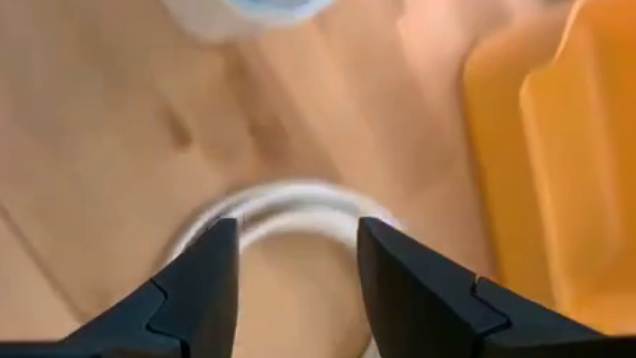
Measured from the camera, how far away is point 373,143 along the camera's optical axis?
0.899 feet

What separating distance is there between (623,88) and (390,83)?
16.8 centimetres

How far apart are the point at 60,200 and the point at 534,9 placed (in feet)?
1.012

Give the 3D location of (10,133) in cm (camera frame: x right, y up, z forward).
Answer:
(-13.2, 2.0, 18.9)

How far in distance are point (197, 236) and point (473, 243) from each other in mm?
177

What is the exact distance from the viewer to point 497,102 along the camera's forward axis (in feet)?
0.905

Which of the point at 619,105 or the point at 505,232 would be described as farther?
the point at 619,105

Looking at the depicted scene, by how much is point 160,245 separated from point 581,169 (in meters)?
0.284

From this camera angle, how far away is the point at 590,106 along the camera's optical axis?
34.2 centimetres

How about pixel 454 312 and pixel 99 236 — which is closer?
pixel 454 312

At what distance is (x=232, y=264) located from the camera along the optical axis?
85 millimetres

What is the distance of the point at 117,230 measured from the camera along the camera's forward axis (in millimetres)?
214

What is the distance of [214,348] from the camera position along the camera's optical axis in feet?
0.245

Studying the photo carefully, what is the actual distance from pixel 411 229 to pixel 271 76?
123 millimetres

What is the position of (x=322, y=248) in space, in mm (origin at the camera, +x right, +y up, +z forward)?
(2, -38, 264)

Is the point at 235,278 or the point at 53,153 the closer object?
the point at 235,278

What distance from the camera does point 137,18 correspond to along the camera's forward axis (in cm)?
21.1

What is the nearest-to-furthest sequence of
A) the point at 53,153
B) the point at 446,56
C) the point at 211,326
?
the point at 211,326, the point at 53,153, the point at 446,56

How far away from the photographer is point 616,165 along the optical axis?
35.2 cm

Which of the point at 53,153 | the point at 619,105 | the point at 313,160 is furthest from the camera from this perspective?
the point at 619,105

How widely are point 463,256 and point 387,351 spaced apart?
8.80 inches

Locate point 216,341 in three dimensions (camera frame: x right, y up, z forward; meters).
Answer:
(-0.016, -0.026, 0.076)

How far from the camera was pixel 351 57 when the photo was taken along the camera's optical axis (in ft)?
0.865
